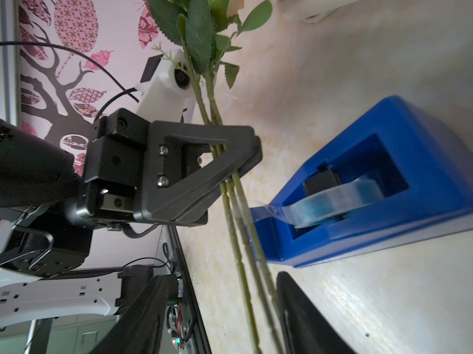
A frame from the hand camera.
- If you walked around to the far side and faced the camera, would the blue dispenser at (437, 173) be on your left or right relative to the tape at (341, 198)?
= left
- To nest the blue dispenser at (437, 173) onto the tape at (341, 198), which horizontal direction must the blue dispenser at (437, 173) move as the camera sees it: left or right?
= left
